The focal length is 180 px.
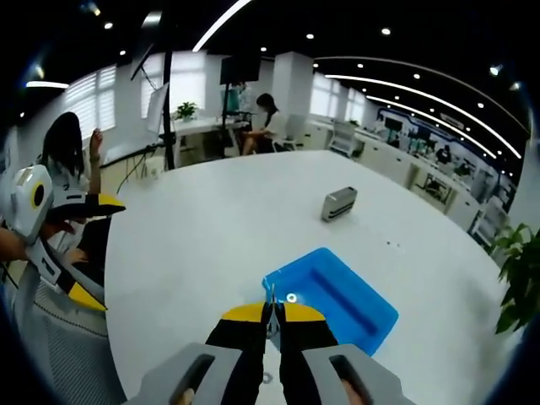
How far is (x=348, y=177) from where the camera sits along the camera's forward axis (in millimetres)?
705

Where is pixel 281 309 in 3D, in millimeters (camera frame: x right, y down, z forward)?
(5, 53, 92)

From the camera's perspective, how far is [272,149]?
6.773 feet

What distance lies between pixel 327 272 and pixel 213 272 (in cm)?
18.8

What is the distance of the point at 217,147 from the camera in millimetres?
2363

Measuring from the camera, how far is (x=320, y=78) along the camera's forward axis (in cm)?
409.1

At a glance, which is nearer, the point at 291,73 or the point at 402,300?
the point at 402,300

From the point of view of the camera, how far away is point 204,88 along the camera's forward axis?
315.2 centimetres

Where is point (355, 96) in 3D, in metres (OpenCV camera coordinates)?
(3.040, -4.319, 4.922)

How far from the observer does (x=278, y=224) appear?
401 millimetres

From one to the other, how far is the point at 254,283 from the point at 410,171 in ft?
8.71

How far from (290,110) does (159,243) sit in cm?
415.0

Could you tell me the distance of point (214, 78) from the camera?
3.14m

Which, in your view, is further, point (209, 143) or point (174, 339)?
point (209, 143)

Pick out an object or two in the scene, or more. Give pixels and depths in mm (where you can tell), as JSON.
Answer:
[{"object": "washer", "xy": [290, 298]}, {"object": "tweezers", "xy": [272, 298]}, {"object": "container", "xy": [337, 295], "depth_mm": 253}]

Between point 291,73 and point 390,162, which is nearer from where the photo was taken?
point 390,162

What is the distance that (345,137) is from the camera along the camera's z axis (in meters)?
2.50

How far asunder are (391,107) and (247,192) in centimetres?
718.6
